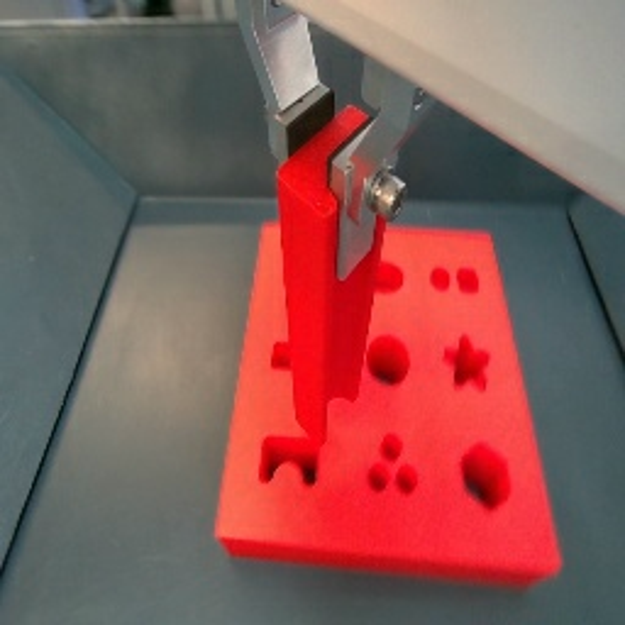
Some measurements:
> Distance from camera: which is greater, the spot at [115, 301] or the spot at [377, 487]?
spot at [115, 301]
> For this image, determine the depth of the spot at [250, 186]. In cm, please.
47.2
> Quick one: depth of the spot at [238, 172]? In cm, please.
46.4
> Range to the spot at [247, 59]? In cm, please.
40.1
